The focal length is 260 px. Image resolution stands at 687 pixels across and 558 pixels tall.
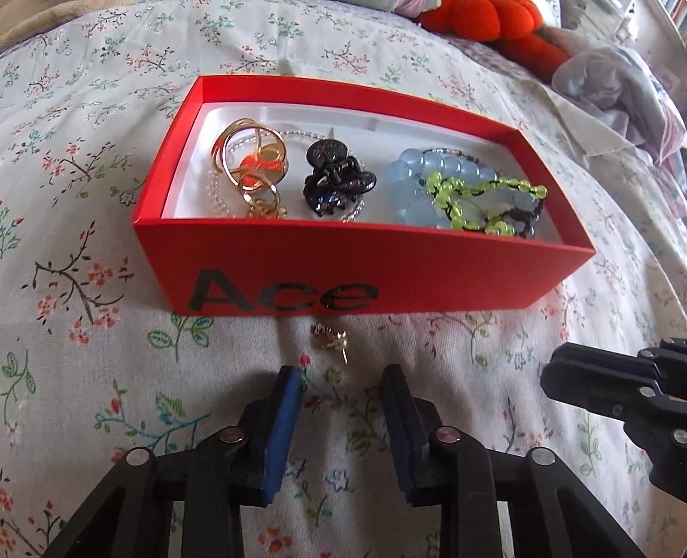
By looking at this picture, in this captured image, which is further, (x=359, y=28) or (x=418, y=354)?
(x=359, y=28)

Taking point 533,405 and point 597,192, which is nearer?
point 533,405

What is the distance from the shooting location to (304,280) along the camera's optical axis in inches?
4.14

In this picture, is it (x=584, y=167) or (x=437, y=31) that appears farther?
(x=437, y=31)

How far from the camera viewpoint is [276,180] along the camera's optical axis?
10.9 cm

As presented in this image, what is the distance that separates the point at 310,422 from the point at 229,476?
0.053 m

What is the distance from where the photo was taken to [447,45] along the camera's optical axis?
390mm

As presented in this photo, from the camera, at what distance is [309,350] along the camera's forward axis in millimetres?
126

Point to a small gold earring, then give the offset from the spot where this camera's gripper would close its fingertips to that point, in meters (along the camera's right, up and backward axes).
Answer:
[331,337], offset (-0.005, 0.015, 0.002)

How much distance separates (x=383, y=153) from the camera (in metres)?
0.138

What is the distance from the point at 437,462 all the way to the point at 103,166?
0.691 feet

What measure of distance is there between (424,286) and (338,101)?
3.88 inches

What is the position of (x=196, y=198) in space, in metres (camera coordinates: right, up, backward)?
(-0.053, 0.032, -0.101)

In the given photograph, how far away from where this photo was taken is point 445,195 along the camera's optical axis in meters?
0.110

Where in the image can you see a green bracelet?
(485, 202)

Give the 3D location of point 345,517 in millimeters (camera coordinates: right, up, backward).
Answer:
(0, -83, -93)

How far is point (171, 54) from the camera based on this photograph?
23.7 cm

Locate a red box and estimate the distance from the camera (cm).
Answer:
[387, 275], 10.8 cm

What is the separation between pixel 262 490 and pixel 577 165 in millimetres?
488

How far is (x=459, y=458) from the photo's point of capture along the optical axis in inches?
2.59

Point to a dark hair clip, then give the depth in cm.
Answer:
(339, 180), 10.2 cm
